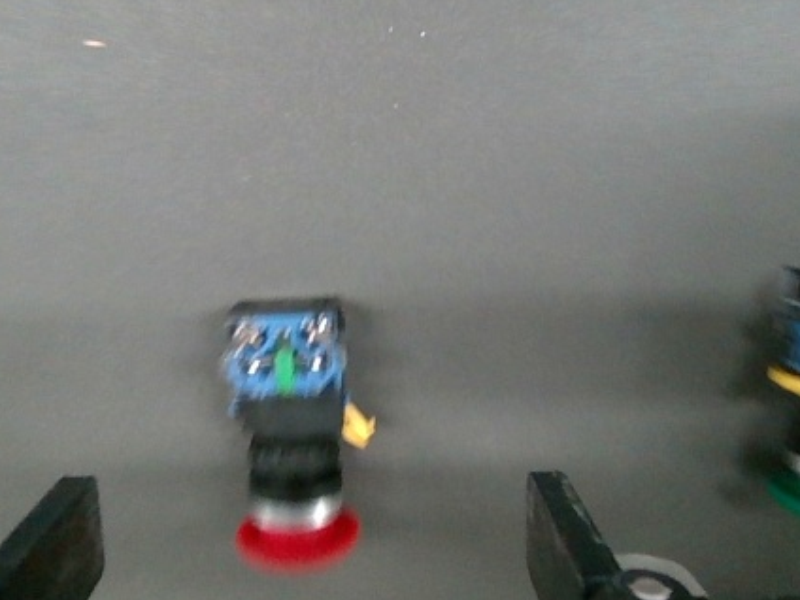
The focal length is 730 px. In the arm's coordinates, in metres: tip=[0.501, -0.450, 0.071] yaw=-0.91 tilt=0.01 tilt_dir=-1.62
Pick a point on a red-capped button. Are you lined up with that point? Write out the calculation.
Red-capped button: at (289, 425)
Going straight down, the gripper lands at: (326, 437)
Error right in the picture: about -0.011 m
Error up in the picture: about 0.004 m
Picture right, in the arm's axes = (cos(yaw), sin(yaw)) = (cos(-0.91), sin(-0.91)) = (0.614, -0.790)
Picture up, in the arm's axes = (-sin(yaw), cos(yaw)) = (0.790, 0.614)
Move = error right * picture right + error up * picture up = -0.011 * (0.614, -0.790) + 0.004 * (0.790, 0.614) = (-0.004, 0.011) m
Target = tip + move = (0.501, -0.450) + (-0.004, 0.011) = (0.497, -0.439) m
Distance to move = sqrt((-0.004)^2 + 0.011^2) = 0.012 m
Lined up (within 0.02 m)? 0.012 < 0.02, so yes
